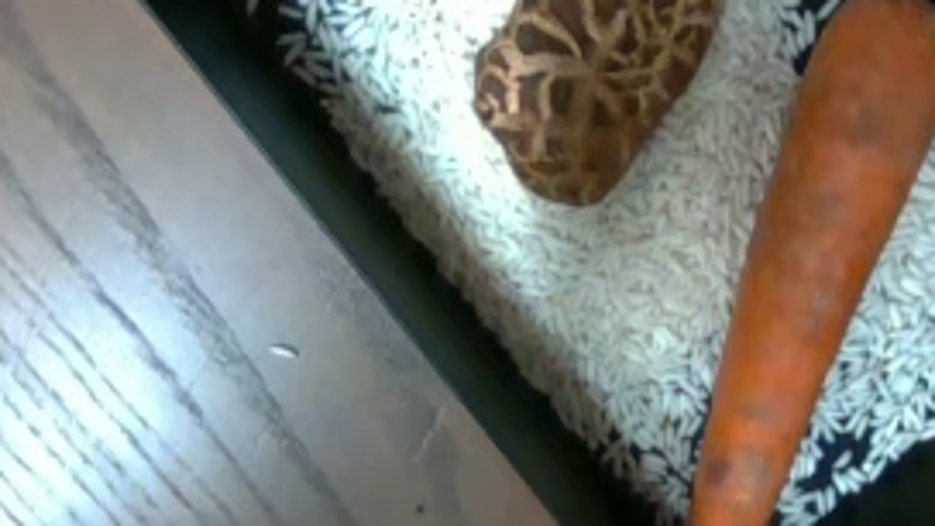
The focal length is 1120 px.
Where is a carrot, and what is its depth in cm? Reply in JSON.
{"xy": [878, 73], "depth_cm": 22.1}
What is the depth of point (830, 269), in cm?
23.4
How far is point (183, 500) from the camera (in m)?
0.27
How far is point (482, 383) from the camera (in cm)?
25.9
